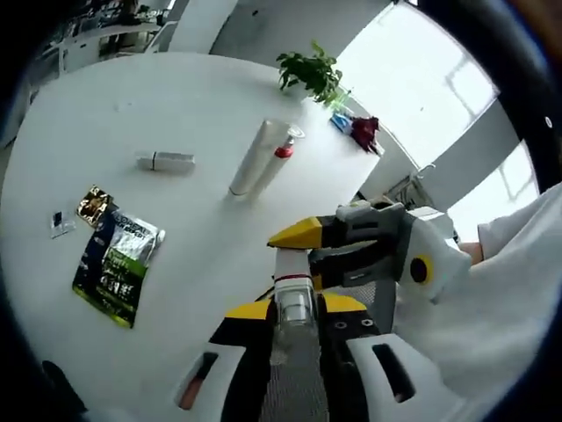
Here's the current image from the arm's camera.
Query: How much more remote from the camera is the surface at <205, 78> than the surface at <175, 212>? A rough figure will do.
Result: about 0.30 m
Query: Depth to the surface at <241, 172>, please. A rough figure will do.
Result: about 0.29 m
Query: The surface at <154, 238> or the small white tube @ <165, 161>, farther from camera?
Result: the small white tube @ <165, 161>
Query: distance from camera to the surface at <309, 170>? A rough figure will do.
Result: about 0.56 m
